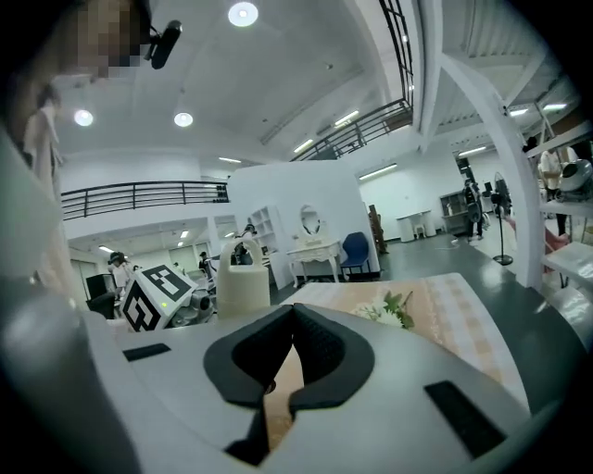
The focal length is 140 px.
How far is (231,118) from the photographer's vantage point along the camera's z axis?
4.06m

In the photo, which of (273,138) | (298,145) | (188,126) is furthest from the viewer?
(298,145)

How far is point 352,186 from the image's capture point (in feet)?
7.21

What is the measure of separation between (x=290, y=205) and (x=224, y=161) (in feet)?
17.26

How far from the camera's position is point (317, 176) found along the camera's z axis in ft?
8.34

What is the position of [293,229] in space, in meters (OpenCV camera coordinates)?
(-0.031, -0.107, 3.002)

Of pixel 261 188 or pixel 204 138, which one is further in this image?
pixel 204 138

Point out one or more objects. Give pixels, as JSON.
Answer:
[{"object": "bottle", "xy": [244, 274]}]

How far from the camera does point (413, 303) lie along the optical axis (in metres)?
0.31

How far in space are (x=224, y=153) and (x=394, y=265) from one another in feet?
23.04

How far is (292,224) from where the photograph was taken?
301.0 cm

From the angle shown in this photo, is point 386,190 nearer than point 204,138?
Yes

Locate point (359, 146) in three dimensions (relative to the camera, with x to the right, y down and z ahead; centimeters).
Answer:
(189.0, -253.4, 344.5)

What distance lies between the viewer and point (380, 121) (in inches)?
111.02

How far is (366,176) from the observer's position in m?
4.10

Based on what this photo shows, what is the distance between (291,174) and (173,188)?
371.7 centimetres

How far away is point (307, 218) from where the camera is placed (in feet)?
9.10

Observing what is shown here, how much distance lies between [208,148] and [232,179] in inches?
88.55
